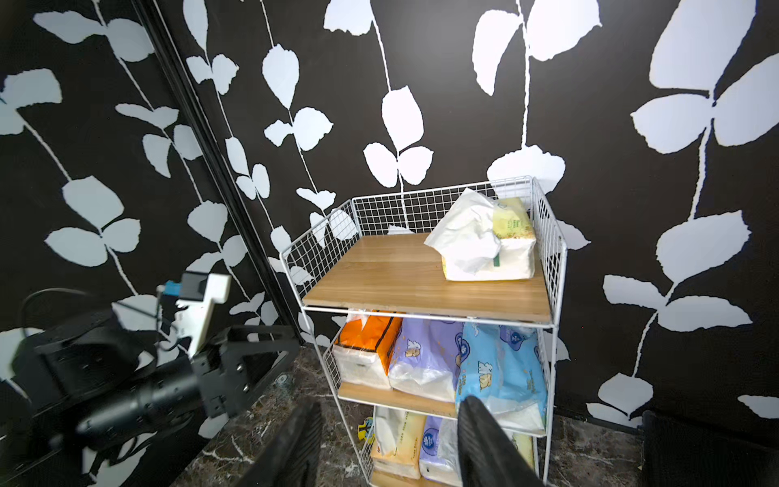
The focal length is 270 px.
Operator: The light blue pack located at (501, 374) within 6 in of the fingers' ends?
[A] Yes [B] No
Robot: [B]
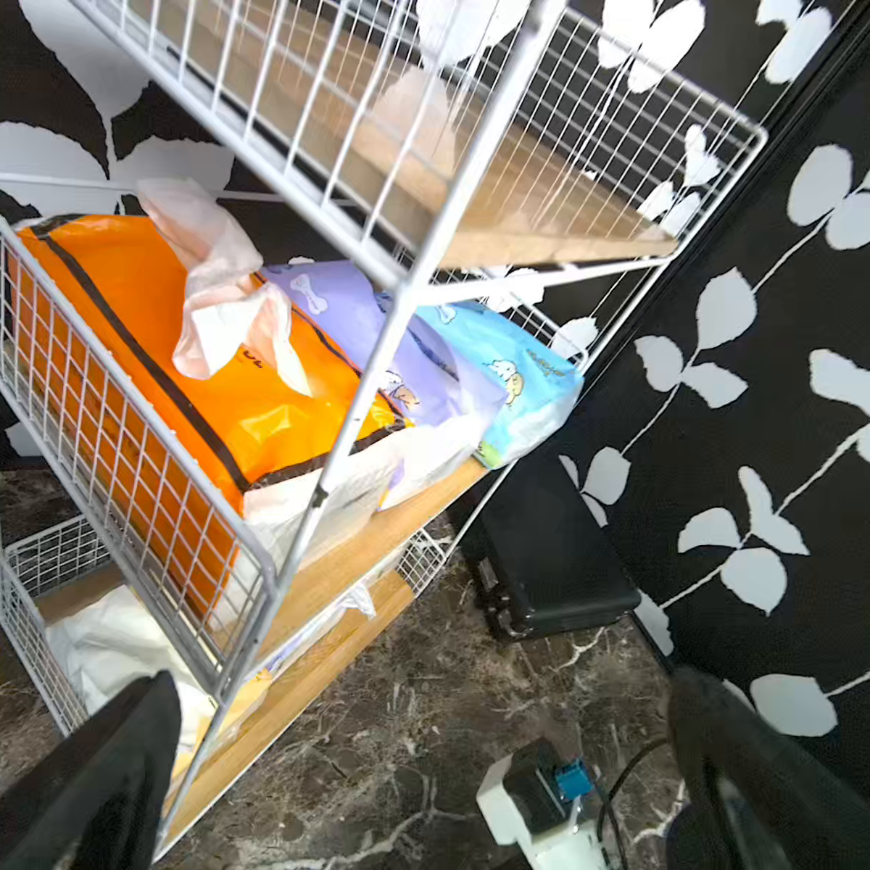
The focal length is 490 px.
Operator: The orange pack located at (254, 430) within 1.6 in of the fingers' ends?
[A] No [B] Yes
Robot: [A]
